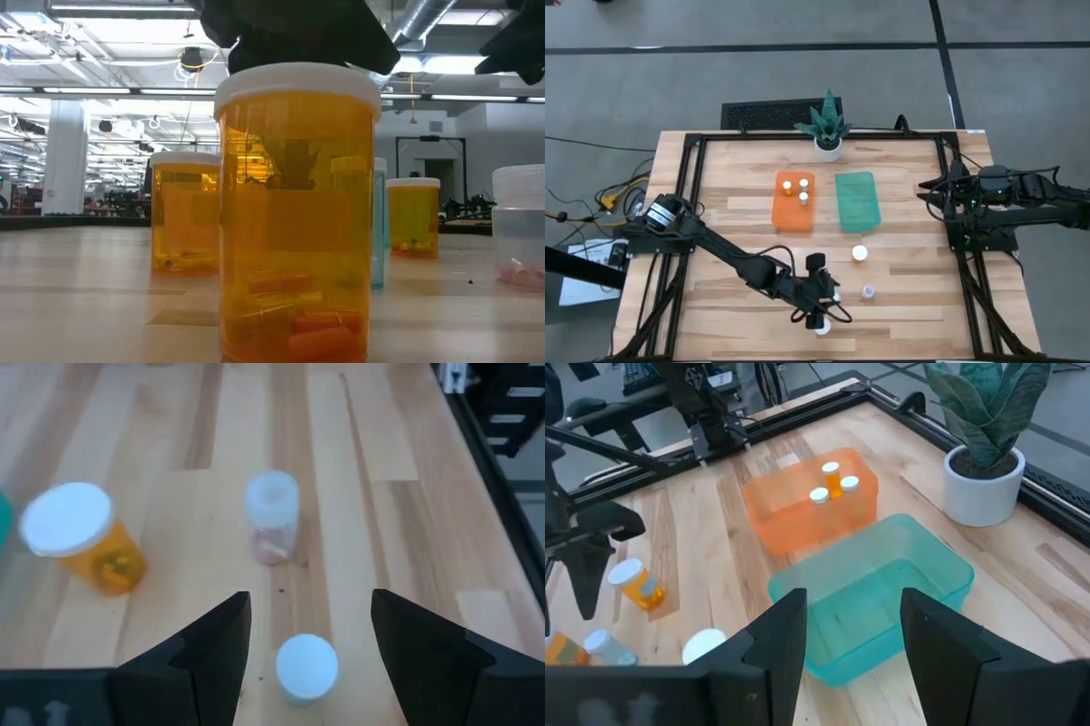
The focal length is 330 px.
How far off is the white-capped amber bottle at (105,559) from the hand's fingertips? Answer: 133 mm
